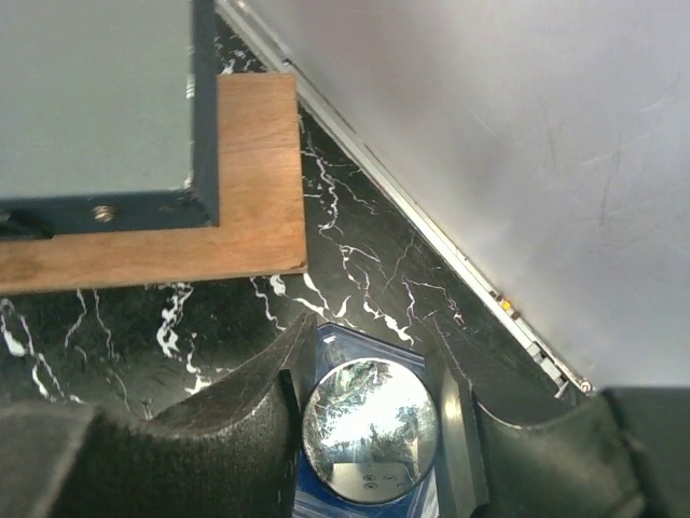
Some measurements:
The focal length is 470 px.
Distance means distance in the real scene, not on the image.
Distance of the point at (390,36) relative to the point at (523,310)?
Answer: 28.2 cm
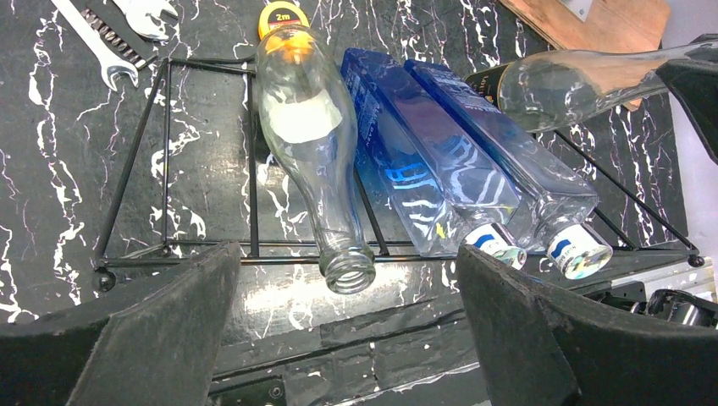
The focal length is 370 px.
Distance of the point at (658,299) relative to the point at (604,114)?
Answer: 30.6 cm
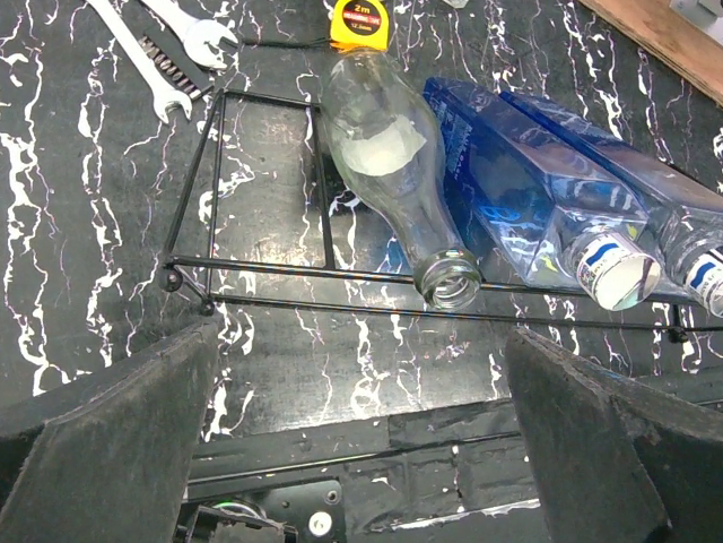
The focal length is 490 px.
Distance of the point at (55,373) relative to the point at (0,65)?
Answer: 26.7 cm
